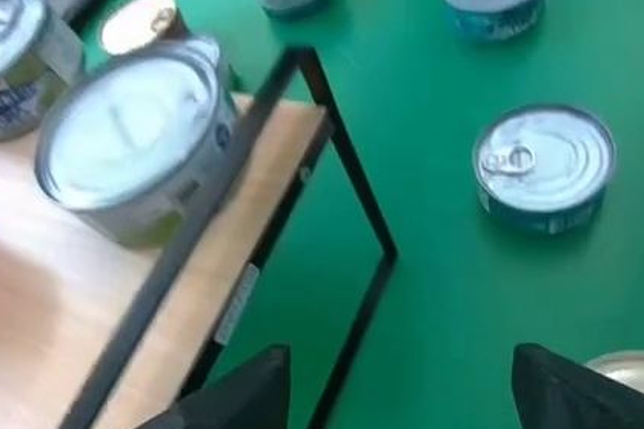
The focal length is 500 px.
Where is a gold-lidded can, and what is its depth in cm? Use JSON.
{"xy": [146, 20], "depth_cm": 47.9}
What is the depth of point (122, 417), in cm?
17.8
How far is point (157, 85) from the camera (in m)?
0.206
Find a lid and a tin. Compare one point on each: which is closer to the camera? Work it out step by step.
Lid: at (543, 151), depth ~ 31.5 cm
Tin: at (136, 131), depth ~ 20.0 cm
Comparison: 20.0 < 31.5
Closer: tin
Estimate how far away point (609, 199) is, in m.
0.322
